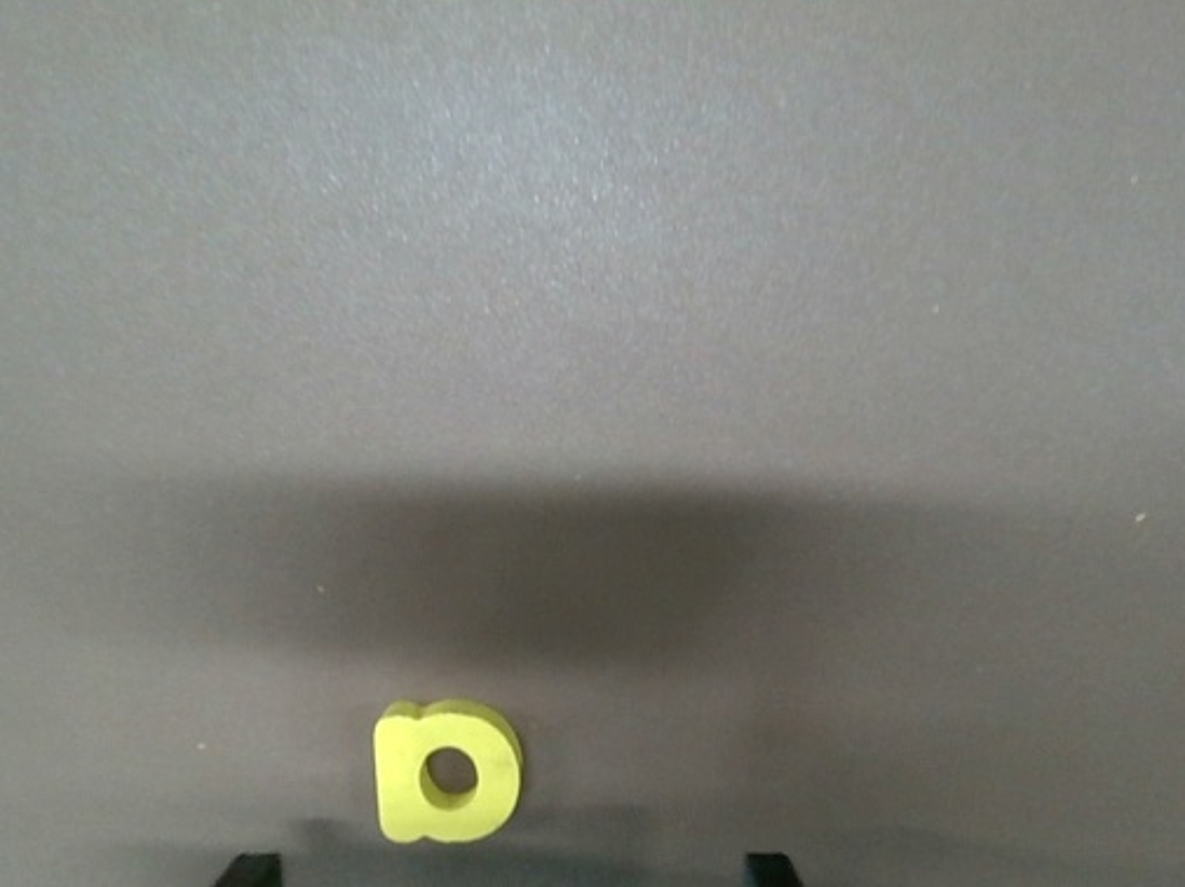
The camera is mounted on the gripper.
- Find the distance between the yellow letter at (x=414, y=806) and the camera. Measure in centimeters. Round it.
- That's 16 cm.
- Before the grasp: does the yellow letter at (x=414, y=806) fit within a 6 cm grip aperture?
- yes
